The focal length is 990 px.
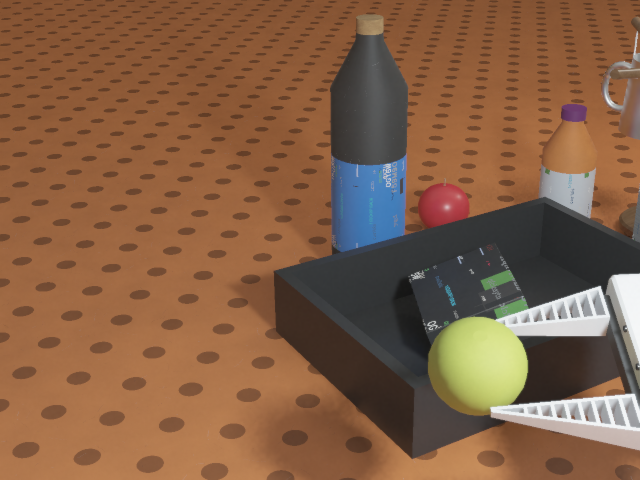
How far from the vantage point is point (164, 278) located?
1204mm

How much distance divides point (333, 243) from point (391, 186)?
0.108 m

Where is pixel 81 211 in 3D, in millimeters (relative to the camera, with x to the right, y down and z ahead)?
(-335, -40, 1390)

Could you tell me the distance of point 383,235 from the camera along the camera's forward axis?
1151 millimetres

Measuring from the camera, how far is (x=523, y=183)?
146.0 cm

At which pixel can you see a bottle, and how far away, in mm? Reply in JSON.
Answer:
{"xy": [368, 142], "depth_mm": 1098}

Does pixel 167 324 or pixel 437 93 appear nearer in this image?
pixel 167 324

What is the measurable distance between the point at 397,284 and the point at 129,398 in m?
0.336

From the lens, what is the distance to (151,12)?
8.262 ft

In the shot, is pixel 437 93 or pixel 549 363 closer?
pixel 549 363

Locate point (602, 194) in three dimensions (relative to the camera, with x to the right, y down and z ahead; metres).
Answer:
(0.405, -0.065, 1.419)

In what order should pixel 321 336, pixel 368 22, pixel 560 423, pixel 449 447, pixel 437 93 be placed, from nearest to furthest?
pixel 560 423 < pixel 449 447 < pixel 321 336 < pixel 368 22 < pixel 437 93

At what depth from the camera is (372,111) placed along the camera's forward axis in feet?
3.552

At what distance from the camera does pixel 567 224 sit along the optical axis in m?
1.182

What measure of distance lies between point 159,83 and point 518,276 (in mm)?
1005

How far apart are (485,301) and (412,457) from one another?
7.60 inches

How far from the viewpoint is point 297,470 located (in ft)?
2.861

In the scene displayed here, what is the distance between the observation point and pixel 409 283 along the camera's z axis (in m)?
1.144
